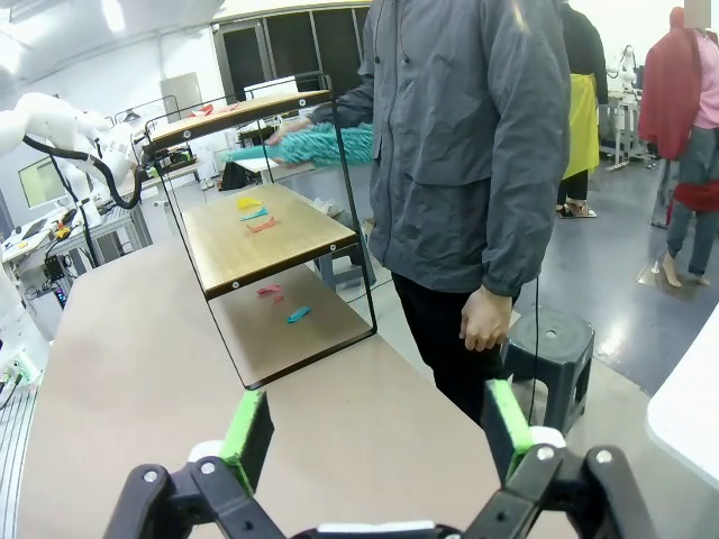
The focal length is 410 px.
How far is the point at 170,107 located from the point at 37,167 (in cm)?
360.4

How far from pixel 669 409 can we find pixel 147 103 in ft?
20.81

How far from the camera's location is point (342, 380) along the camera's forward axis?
1.694ft

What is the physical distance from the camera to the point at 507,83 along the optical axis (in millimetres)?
494

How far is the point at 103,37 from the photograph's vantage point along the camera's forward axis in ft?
12.97

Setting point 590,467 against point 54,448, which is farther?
point 54,448

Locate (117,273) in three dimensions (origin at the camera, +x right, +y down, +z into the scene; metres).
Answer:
(-0.671, -0.019, 0.980)

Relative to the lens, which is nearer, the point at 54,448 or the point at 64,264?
the point at 54,448

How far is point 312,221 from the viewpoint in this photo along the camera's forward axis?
57.2cm

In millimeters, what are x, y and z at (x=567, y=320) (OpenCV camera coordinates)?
(668, 130, 1181)

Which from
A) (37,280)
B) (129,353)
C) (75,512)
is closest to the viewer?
(75,512)

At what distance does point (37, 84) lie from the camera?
3.86 metres

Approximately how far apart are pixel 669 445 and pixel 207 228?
0.72 meters

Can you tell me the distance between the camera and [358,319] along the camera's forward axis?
63.1 cm

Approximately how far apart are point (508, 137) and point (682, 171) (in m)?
1.71

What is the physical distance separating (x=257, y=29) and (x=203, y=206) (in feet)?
21.78

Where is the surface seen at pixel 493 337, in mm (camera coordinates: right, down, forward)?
(237, 102, 688)

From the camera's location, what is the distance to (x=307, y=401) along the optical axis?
493 millimetres

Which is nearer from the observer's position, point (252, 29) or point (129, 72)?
point (129, 72)

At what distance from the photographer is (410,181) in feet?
2.21

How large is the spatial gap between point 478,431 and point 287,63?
7.29 meters

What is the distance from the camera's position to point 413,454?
15.67 inches

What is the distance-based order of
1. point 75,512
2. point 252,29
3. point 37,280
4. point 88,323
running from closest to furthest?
1. point 75,512
2. point 88,323
3. point 37,280
4. point 252,29
